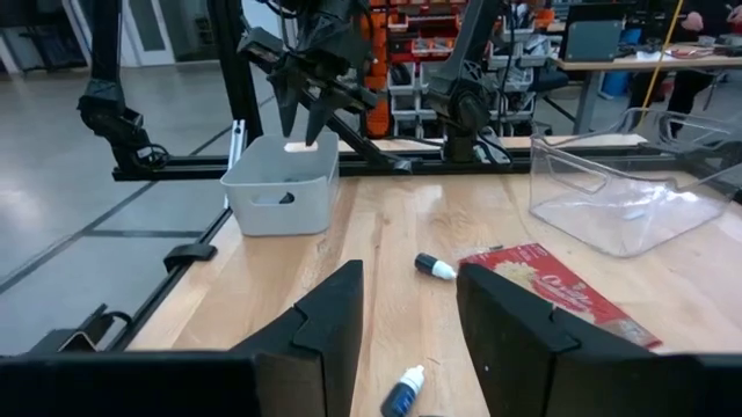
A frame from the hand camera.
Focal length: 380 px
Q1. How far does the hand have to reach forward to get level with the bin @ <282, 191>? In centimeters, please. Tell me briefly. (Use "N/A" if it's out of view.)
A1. The bin @ <282, 191>: 35.3 cm.

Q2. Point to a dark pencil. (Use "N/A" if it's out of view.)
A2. N/A

